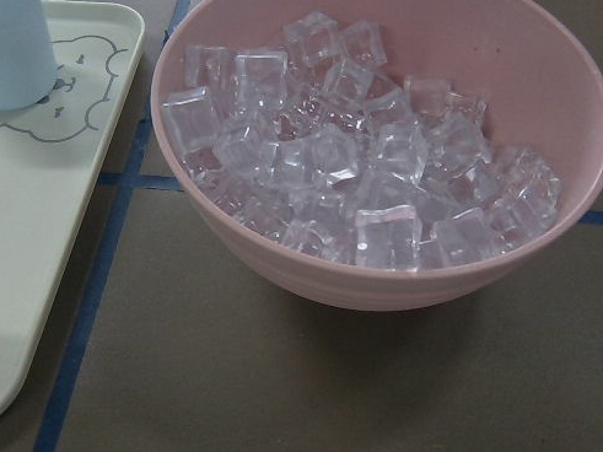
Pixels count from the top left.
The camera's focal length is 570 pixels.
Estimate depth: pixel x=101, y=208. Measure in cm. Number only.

33.0

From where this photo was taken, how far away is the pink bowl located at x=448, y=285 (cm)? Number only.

21.2

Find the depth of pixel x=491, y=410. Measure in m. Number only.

0.270

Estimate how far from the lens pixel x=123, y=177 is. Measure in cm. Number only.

34.3

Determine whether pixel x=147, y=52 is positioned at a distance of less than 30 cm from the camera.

no

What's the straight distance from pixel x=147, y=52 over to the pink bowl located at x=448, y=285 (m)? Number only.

0.296

